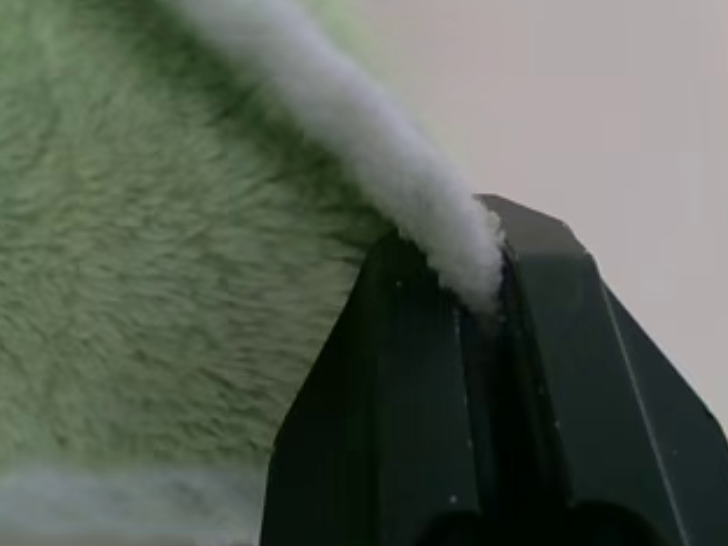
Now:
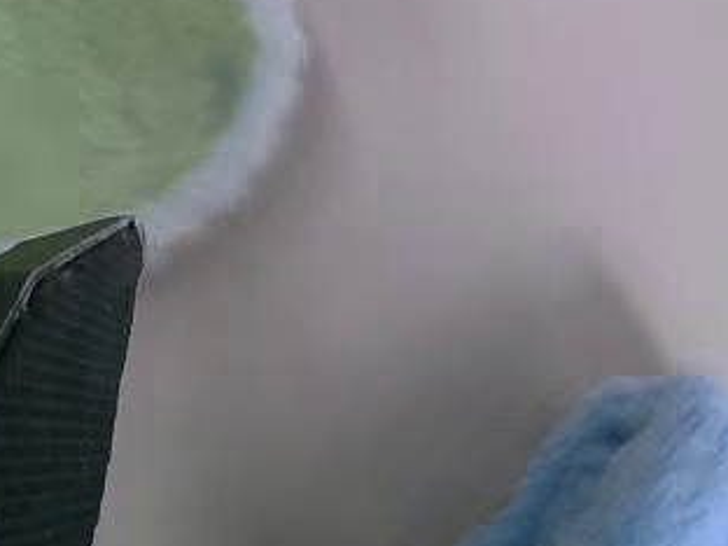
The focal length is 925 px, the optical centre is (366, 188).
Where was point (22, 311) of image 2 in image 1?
on the gripper
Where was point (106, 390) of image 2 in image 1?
on the gripper
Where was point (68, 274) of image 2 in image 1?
on the gripper
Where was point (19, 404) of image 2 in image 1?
on the gripper
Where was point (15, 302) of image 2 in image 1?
on the gripper
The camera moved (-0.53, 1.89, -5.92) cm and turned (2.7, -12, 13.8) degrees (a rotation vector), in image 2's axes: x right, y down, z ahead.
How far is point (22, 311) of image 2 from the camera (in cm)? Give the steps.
Same point in image 1: it moves with the camera, so can't triangulate
Depth ≈ 7.2 cm
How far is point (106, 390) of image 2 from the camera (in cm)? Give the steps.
Same point in image 1: it moves with the camera, so can't triangulate
Depth ≈ 9.1 cm
